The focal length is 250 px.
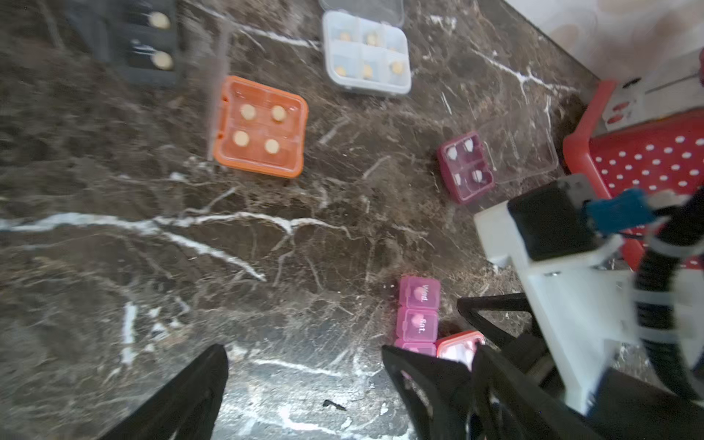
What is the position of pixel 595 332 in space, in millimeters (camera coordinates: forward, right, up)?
(128, 128, -55)

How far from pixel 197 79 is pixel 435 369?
25.7cm

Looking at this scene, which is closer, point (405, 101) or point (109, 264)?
point (109, 264)

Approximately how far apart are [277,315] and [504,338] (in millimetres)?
191

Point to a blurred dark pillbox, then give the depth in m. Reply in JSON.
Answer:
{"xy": [141, 42], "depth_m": 0.174}

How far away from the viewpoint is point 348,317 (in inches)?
9.18

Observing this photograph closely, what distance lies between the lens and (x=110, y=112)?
176 mm

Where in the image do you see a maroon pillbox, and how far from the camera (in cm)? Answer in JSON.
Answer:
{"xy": [465, 167], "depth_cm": 29.5}

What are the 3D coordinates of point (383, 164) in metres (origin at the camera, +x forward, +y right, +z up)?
(0.261, 0.037, 0.055)

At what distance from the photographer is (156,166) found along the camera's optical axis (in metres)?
0.184

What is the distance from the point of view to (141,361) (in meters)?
0.172

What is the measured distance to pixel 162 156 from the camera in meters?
0.186

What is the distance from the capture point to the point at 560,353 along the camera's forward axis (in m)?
0.115

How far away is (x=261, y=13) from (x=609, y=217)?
283 mm

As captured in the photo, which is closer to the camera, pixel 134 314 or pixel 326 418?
pixel 134 314

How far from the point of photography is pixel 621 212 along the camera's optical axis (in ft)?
0.331

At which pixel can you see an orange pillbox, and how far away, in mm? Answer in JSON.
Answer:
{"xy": [263, 128], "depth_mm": 207}

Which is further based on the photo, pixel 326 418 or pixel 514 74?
pixel 514 74

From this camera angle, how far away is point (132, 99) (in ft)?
0.594

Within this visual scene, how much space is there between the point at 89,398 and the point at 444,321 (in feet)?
0.985
